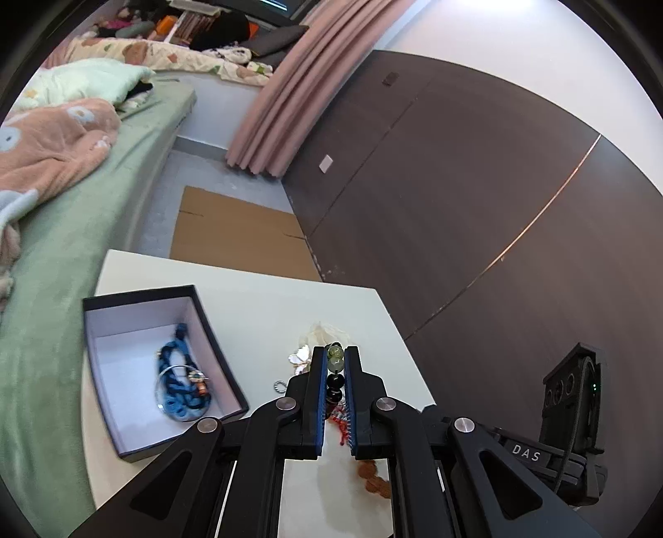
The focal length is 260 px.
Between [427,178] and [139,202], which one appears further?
[427,178]

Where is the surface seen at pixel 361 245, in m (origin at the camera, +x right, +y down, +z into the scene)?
(0.113, -0.172, 1.026)

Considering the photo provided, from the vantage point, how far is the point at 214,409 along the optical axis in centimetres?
18.5

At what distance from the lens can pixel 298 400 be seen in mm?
84

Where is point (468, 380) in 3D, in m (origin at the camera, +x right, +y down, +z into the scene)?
(0.387, 0.267, 0.628)

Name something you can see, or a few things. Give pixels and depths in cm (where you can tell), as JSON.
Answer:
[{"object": "blue cord bracelet", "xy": [182, 385]}, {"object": "open black box", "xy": [141, 295], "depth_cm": 16.0}, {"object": "green bed", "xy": [75, 232]}, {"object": "white table", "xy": [257, 315], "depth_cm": 29.1}]

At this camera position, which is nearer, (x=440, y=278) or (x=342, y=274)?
(x=440, y=278)

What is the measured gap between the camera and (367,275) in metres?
0.980

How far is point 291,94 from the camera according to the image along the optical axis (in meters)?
1.144

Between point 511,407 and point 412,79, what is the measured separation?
1.366 m

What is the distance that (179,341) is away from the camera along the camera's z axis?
19.9 centimetres

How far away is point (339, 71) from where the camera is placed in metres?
1.100

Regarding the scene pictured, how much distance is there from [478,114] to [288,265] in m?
1.005

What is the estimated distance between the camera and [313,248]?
128.0cm

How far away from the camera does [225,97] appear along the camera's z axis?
110.6cm

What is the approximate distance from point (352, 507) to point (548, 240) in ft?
2.346

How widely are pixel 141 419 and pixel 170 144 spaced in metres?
1.206
